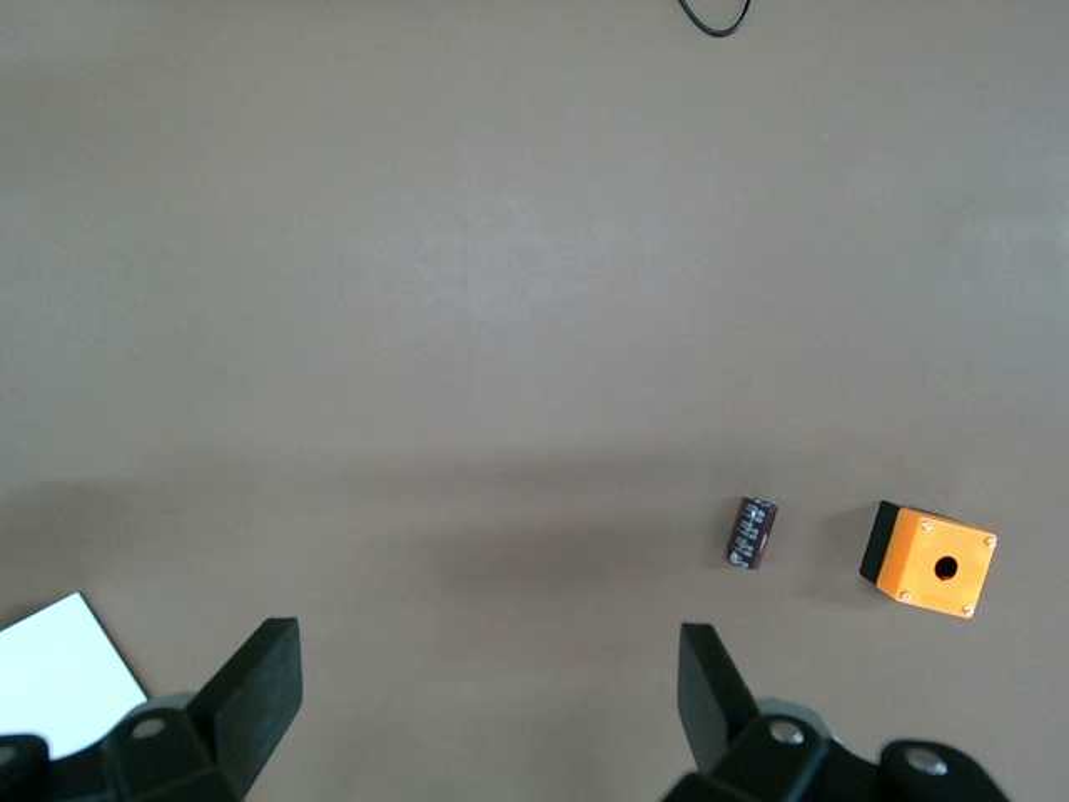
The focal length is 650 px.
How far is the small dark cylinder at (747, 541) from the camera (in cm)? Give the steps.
Physical span ~ 6.5 cm
Edges: (739, 567), (761, 500)
Span in the image = sqrt((761 - 739)**2 + (567 - 500)**2) = 71 px
Depth = focal length * physical span / span in the image = 650 * 6.5 / 71 = 59.5 cm
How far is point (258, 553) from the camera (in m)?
0.612
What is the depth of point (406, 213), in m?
0.583
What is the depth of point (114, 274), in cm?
58.4
